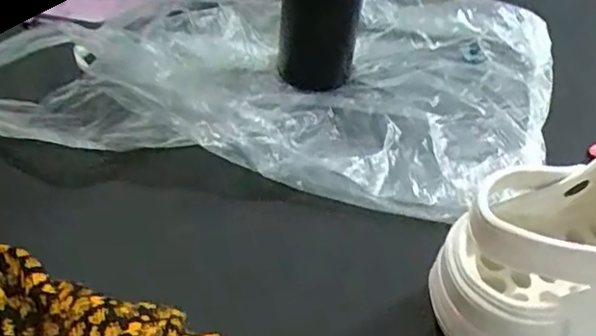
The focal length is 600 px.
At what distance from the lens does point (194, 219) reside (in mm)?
433

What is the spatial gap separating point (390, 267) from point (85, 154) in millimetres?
242

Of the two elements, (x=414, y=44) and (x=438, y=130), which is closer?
(x=438, y=130)

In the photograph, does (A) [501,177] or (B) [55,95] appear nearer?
(A) [501,177]

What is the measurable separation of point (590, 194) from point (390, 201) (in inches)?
5.13

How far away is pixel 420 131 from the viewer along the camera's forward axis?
0.469 meters

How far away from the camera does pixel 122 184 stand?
1.447 ft

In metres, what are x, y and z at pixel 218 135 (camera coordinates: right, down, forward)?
(-0.056, -0.023, 0.419)

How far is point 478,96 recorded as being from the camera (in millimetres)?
502

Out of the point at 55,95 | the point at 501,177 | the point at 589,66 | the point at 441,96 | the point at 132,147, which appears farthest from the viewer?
the point at 589,66

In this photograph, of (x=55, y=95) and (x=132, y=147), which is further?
(x=132, y=147)

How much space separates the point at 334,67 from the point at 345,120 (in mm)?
93

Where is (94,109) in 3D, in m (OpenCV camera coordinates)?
(-0.141, -0.041, 0.420)

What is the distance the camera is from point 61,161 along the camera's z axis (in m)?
0.438

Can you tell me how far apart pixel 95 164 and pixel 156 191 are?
0.049 m

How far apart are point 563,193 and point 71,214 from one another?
0.344 metres

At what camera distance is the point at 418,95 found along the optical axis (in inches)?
19.53

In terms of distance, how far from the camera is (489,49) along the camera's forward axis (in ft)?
1.801

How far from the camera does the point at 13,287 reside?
26.5 cm

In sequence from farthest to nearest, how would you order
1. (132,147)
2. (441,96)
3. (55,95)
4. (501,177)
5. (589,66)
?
(589,66)
(441,96)
(132,147)
(55,95)
(501,177)

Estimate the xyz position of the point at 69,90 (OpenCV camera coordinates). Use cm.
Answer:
(-15.1, -5.2, 40.1)

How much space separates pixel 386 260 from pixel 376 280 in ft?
0.081

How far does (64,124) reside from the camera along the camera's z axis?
41.9cm
